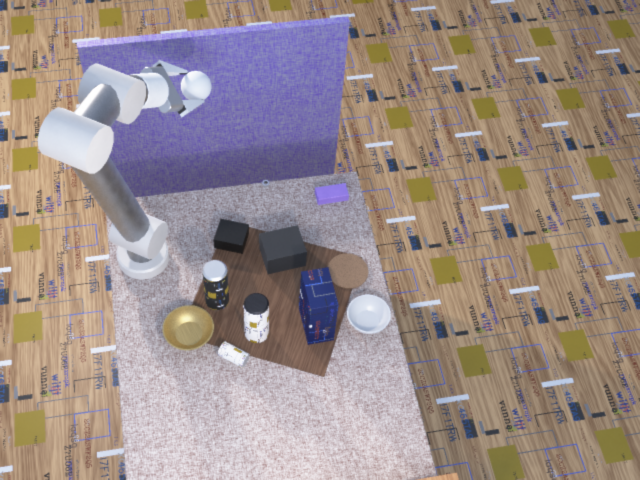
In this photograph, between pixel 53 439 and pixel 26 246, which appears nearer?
pixel 53 439

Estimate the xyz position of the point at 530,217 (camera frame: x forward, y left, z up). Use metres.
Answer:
(3.368, -0.763, 0.082)

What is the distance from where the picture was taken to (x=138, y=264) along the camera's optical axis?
2101 millimetres

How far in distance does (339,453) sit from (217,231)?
590mm

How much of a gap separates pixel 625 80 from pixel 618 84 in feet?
0.134

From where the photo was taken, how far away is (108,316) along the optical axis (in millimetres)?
3055

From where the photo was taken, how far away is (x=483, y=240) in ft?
10.828

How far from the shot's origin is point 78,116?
1.619 metres

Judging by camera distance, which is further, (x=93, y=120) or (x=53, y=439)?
(x=53, y=439)

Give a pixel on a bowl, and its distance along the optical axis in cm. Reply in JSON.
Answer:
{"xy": [368, 314], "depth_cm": 209.4}

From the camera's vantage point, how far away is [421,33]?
3.873 metres

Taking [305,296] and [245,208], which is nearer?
[305,296]

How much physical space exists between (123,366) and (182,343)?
134 mm

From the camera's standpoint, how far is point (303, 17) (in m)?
3.891

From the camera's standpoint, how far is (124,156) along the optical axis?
248.3 centimetres

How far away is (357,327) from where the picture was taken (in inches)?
81.40

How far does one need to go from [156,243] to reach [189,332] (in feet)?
0.687

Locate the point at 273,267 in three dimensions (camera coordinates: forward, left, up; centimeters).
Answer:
(212.2, 10.6, -6.3)
